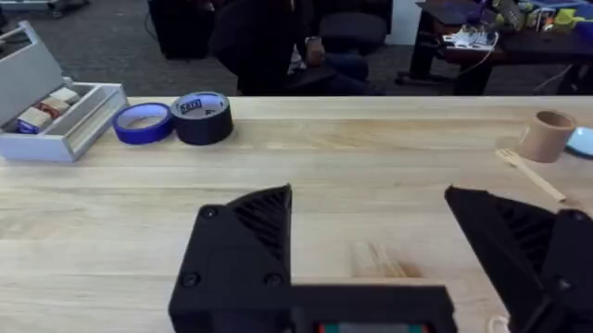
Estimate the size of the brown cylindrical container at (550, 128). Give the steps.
Actual span ≈ 7.9 cm
Edges: (533, 160), (558, 112)
Apparent span = √((558 - 533)² + (160 - 112)²) = 54 px
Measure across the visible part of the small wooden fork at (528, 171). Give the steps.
Actual span ≈ 11.2 cm
Edges: (499, 149), (565, 199)
Apparent span = √((565 - 499)² + (199 - 149)²) = 83 px
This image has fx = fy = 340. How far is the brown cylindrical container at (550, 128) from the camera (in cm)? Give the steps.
Distance from the camera = focal length × actual span / apparent span = 340 × 7.9 / 54 = 49.7 cm
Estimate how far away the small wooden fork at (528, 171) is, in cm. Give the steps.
Distance from the camera = focal length × actual span / apparent span = 340 × 11.2 / 83 = 45.9 cm
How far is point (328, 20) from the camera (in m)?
2.160
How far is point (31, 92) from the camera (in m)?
0.540
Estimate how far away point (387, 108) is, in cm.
62.8
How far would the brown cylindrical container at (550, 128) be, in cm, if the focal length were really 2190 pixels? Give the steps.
Distance from the camera = focal length × actual span / apparent span = 2190 × 7.9 / 54 = 320.4 cm
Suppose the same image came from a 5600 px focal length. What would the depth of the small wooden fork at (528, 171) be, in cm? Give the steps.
Distance from the camera = focal length × actual span / apparent span = 5600 × 11.2 / 83 = 755.7 cm
